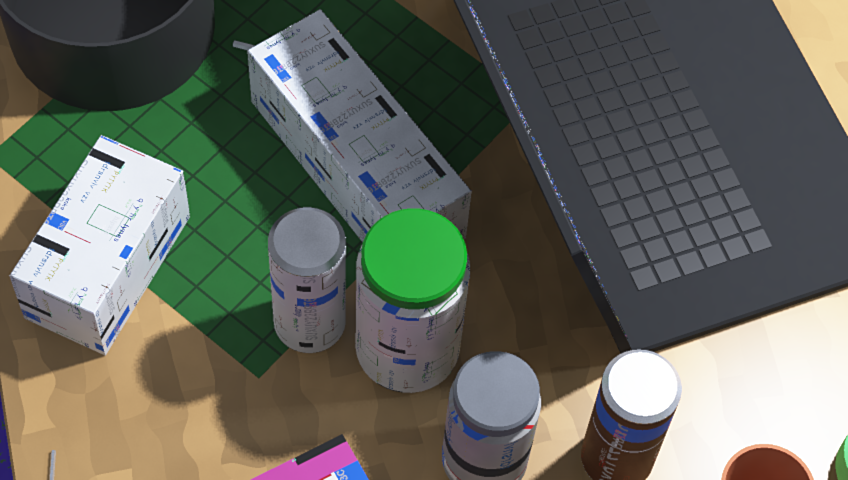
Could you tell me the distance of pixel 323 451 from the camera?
131.8 centimetres

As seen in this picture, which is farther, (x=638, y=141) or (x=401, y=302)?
(x=638, y=141)

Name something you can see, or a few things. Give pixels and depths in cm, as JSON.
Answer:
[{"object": "can", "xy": [308, 279], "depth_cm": 127.8}, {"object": "jar", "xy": [491, 418], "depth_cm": 123.4}]

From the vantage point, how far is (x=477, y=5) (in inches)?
60.09

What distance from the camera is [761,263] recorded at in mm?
1425

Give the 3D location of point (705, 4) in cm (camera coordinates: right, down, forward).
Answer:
(22.9, -19.2, 153.5)

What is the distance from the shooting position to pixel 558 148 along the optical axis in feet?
4.81

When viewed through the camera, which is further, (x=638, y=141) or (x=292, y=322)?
(x=638, y=141)

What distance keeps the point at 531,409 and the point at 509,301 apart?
0.623ft

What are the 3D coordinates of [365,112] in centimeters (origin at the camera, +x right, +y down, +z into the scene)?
(-4.3, -9.5, 140.1)

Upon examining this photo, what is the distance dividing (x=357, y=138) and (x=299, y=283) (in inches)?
6.02

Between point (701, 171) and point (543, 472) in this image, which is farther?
point (701, 171)

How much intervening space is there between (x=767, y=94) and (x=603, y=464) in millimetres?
360

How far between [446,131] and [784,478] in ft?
1.26

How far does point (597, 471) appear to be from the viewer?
1.33 m

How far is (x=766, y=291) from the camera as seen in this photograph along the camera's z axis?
4.641ft

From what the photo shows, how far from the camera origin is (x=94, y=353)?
1.38 metres

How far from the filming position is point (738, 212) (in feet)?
4.74
